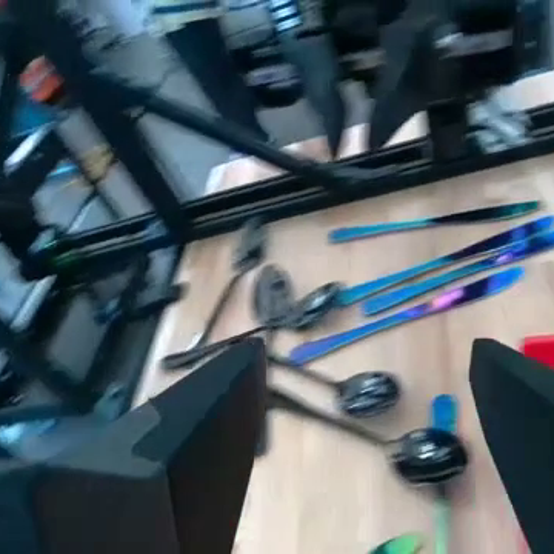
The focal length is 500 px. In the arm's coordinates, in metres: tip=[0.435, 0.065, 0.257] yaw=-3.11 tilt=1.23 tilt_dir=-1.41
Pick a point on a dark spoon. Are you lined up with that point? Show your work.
Dark spoon: pixel (428, 454)
Going straight down, the gripper lands: below the picture
Offset right in the picture ≈ -0.023 m
Offset up in the picture ≈ 0.103 m
Picture right, in the arm's axes = (cos(yaw), sin(yaw)) = (cos(-3.11), sin(-3.11)) = (-1.000, -0.032)
Picture up, in the arm's axes = (-sin(yaw), cos(yaw)) = (0.032, -1.000)
Move = offset right × picture right + offset up × picture up = -0.023 × (-1.000, -0.032) + 0.103 × (0.032, -1.000) = (0.026, -0.102) m
Goal = tip + move = (0.435, 0.065) + (0.026, -0.102) = (0.461, -0.037) m
Length of the move = √(0.026² + (-0.102)²) = 0.105 m
Lined up (within 0.02 m)? 0.105 ≥ 0.02, so no
